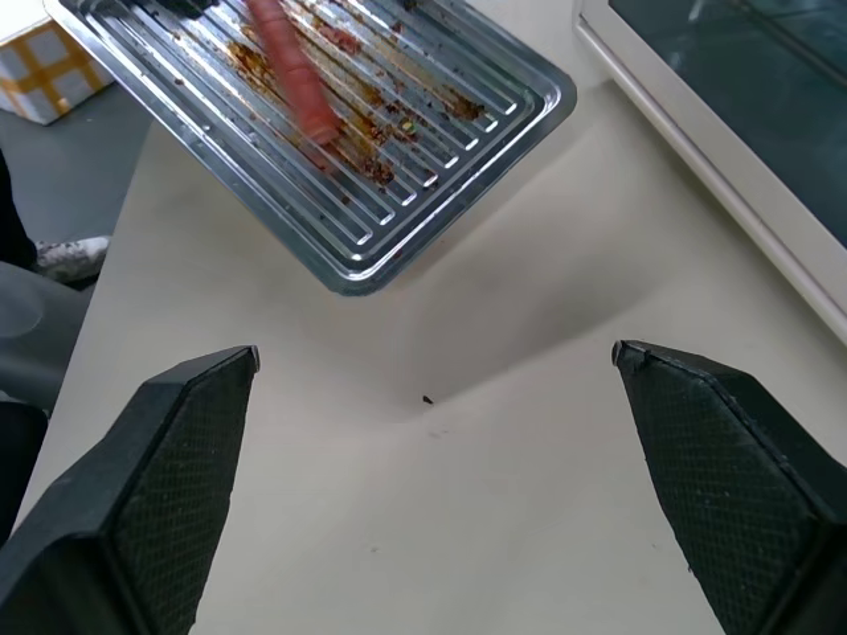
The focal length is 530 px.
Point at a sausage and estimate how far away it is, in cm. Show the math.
Position in the image: (295, 73)
Endpoints: (277, 76), (310, 61)
Size in pixels = √((310 - 277)² + (76 - 61)²) = 36 px
Actual size ≈ 1.5 cm
Distance from the camera = focal length · actual size / size in pixels = 530 · 1.5 / 36 = 22.1 cm
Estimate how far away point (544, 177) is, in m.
0.270
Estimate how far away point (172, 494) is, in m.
0.065
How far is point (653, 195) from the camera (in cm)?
25.6
